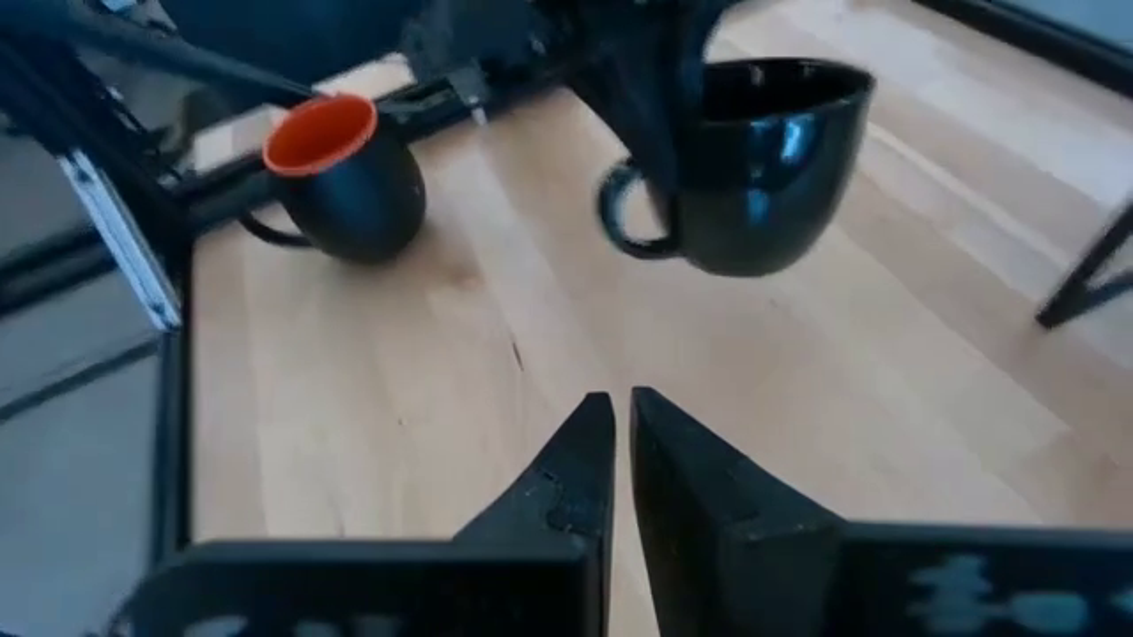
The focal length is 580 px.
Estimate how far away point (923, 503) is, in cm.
28.8
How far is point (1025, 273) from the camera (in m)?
0.352
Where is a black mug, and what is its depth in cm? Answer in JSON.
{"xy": [769, 140], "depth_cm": 24.2}
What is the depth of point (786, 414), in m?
0.329
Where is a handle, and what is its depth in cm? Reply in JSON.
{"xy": [659, 248], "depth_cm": 30.2}
